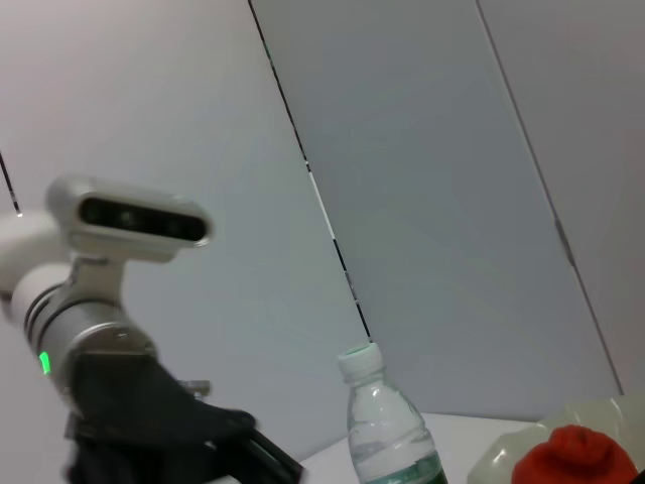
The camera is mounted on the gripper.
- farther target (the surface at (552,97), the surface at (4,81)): the surface at (4,81)
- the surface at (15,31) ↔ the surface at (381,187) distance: 51.9 centimeters
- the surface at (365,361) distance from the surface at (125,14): 67.1 centimeters
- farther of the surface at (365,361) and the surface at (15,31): the surface at (15,31)
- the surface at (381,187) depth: 80.6 centimeters
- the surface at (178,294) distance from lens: 83.6 centimeters
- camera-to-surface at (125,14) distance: 86.6 centimeters
